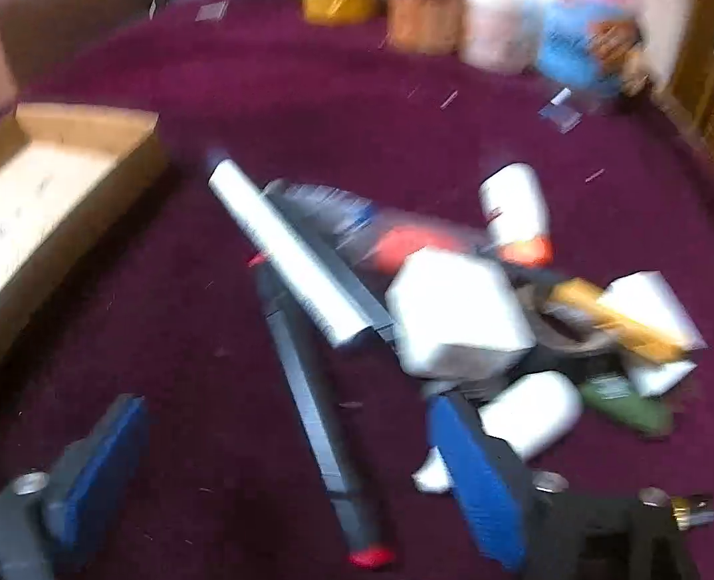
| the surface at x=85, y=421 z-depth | 0.139 m |
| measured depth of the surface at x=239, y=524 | 0.125 m |
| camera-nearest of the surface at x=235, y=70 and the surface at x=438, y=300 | The surface at x=438, y=300 |
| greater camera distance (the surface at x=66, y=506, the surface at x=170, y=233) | The surface at x=170, y=233 |
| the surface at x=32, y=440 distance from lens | 0.129 m |
